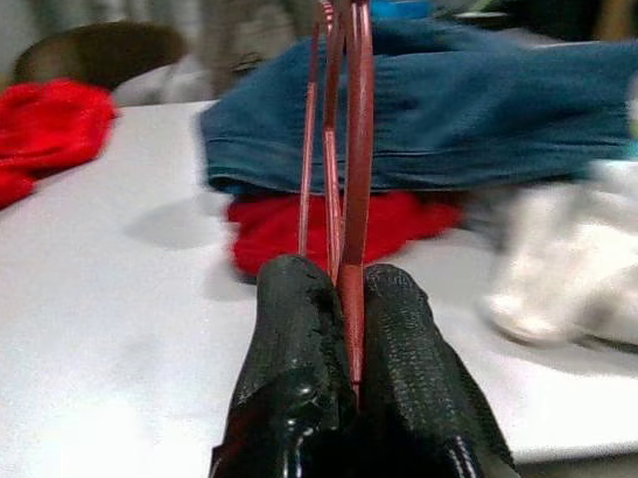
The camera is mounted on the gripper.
How much more distant than pixel (359, 365) is pixel (210, 427)? Looks like 5.6 inches.
Do you think pixel (99, 296) or pixel (215, 202) is closer to the camera? Pixel (99, 296) is the nearer one.
How far into the scene is pixel (630, 91), counting from the camera? Around 11.1 inches.
How do pixel (35, 359) and pixel (48, 269) compare, which is closer to the camera? That would be pixel (35, 359).
I want to know how far pixel (630, 91) is from pixel (99, 296). roughly 13.8 inches
